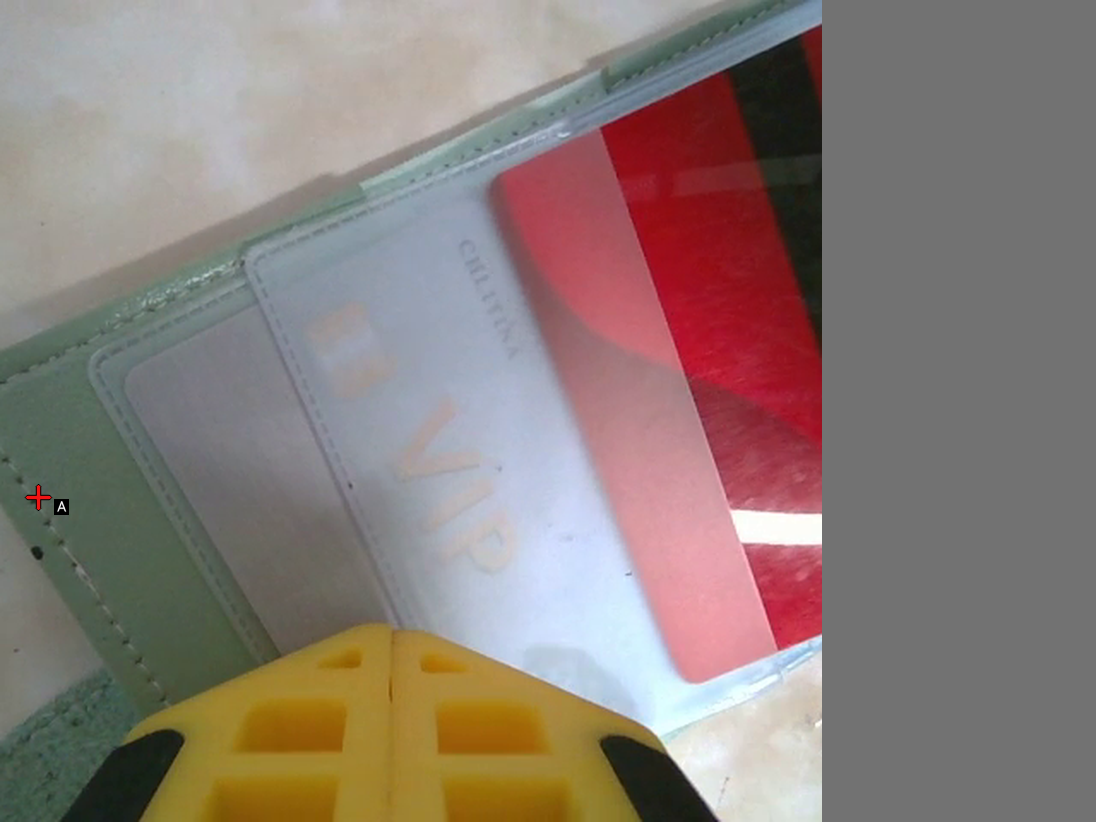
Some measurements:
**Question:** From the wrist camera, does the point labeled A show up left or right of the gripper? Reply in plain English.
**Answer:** In the photo, the point labeled A is found to the left of the gripper.

